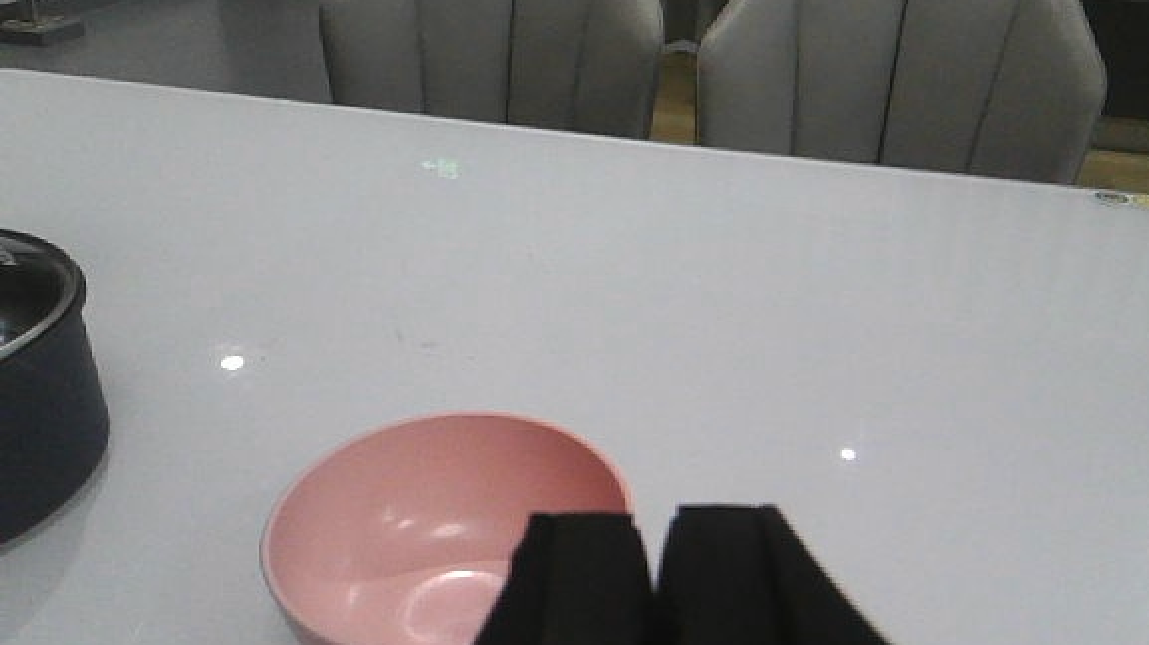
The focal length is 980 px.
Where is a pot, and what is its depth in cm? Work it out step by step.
Position in the image: (54, 423)
Edges: (54, 247), (54, 508)
Size in pixels = 508 − 247 = 261 px
Actual size ≈ 12.3 cm
Distance = focal length × actual size ÷ size in pixels = 980 × 12.3 ÷ 261 = 46.2 cm
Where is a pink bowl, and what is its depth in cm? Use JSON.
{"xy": [387, 548], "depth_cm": 40.7}
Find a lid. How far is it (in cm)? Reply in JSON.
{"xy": [42, 283], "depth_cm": 48.4}
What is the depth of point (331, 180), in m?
0.796
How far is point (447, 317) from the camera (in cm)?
61.0
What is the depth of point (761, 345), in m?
0.592
